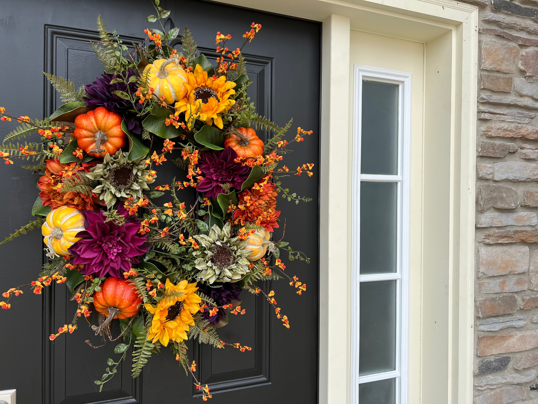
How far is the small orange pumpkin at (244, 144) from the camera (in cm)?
92.9
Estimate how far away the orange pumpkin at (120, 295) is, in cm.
81.3
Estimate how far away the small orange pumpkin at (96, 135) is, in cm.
81.6
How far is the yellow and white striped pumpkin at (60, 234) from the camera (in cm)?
79.6
